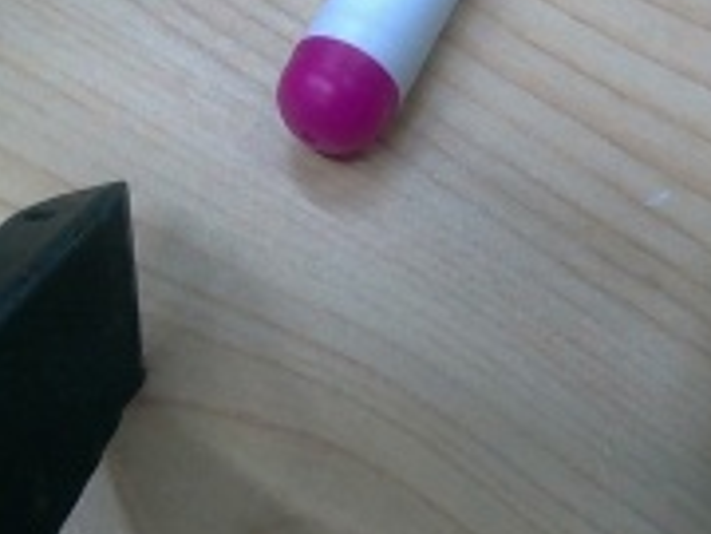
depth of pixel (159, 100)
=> 12.0 centimeters
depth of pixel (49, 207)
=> 8.5 centimeters
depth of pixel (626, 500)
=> 9.7 centimeters
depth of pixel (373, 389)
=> 10.3 centimeters
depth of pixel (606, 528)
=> 9.6 centimeters
